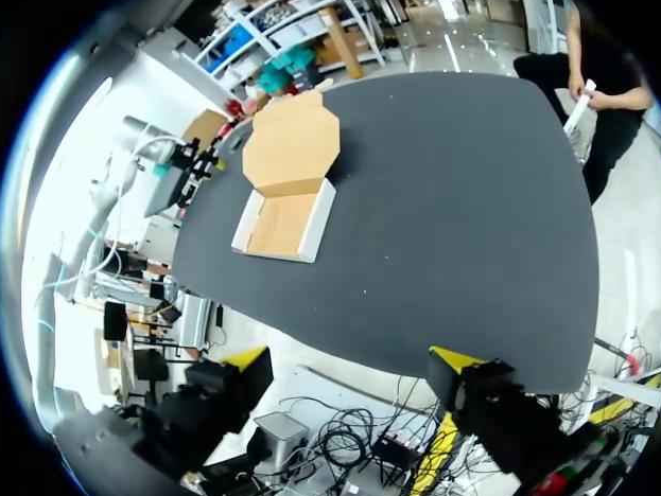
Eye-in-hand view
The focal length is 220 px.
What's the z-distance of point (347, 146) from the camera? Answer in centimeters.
about 43.8 cm
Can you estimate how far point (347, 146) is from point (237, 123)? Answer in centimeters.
about 362.2 cm
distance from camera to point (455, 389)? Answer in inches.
about 2.5 in
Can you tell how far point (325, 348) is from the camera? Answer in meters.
about 0.311 m
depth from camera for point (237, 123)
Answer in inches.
about 120.9 in
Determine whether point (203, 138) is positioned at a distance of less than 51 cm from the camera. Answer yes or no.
no
